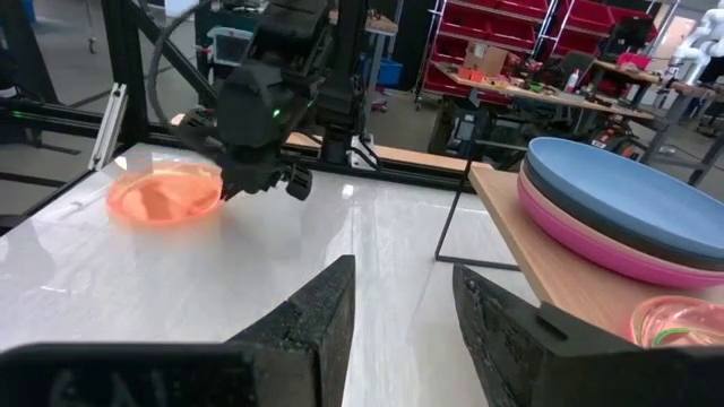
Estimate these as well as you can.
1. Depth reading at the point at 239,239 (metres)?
0.471 metres
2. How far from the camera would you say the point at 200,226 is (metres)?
0.479 metres
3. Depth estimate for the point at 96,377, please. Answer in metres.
0.037 metres
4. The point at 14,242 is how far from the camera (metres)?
0.394 metres
